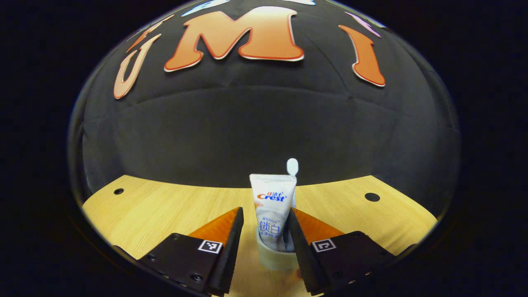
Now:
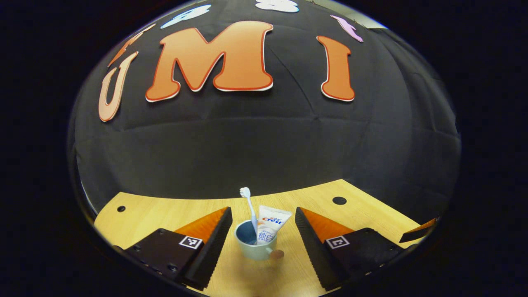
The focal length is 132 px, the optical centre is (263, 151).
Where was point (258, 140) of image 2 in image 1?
[288, 115]
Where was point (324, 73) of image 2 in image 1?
[353, 55]
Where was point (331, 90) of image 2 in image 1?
[363, 72]
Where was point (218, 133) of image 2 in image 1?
[240, 103]
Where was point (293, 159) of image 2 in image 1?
[326, 143]
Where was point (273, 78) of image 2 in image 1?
[303, 51]
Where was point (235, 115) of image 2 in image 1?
[262, 84]
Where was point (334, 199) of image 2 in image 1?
[366, 195]
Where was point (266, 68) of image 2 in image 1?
[295, 42]
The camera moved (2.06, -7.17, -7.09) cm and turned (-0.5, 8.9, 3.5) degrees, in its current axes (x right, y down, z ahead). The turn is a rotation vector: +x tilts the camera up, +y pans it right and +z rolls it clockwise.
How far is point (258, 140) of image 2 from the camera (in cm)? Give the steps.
In image 1: (288, 115)
Lens distortion: too large to triangulate
Depth by eye: about 39.8 cm
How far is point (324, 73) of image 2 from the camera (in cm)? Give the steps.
In image 1: (353, 55)
Lens distortion: too large to triangulate
Depth by eye: about 33.9 cm
